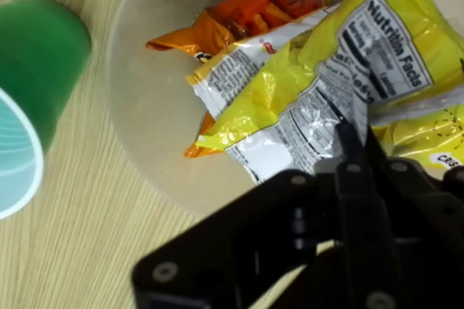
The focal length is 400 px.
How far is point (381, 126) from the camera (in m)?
0.158
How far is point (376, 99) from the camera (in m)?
0.158
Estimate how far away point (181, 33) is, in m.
0.218
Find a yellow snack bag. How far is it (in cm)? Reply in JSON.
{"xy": [383, 54], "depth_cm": 15.0}
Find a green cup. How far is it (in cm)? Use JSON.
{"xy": [9, 53], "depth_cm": 17.7}
